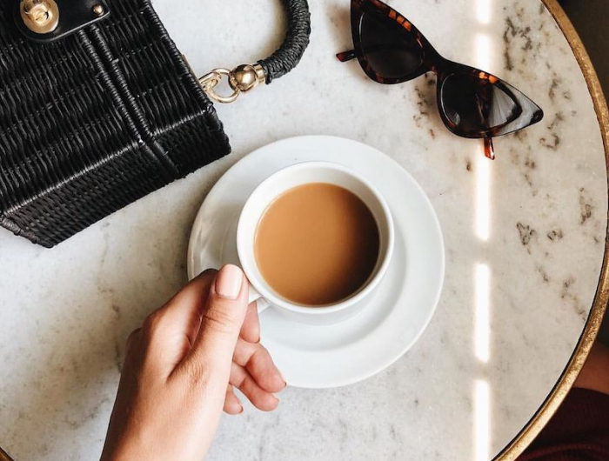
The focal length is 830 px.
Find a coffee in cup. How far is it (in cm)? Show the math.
Pixel: (317, 244)
Edge pixels: (264, 278), (370, 210)
Apparent span = sqrt((370 - 264)^2 + (278 - 210)^2) = 126 px
Physical span ≈ 7.4 cm
Depth = focal length * physical span / apparent span = 830 * 7.4 / 126 = 48.7 cm
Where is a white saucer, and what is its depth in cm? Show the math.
Pixel: (393, 292)
Edge pixels: (249, 155), (405, 351)
Apparent span = sqrt((405 - 249)^2 + (351 - 155)^2) = 251 px
Physical span ≈ 14.9 cm
Depth = focal length * physical span / apparent span = 830 * 14.9 / 251 = 49.3 cm
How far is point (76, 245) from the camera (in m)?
0.509
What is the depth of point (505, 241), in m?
0.509
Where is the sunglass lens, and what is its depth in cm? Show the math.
Pixel: (477, 104)
Edge pixels: (441, 92), (517, 117)
Apparent span = sqrt((517 - 441)^2 + (117 - 92)^2) = 80 px
Physical span ≈ 5.0 cm
Depth = focal length * physical span / apparent span = 830 * 5.0 / 80 = 51.9 cm
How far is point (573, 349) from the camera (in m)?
0.493
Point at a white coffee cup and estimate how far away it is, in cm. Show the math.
Pixel: (273, 193)
Edge pixels: (299, 320), (324, 162)
Apparent span = sqrt((324 - 299)^2 + (320 - 162)^2) = 160 px
Physical span ≈ 9.0 cm
Depth = focal length * physical span / apparent span = 830 * 9.0 / 160 = 46.7 cm
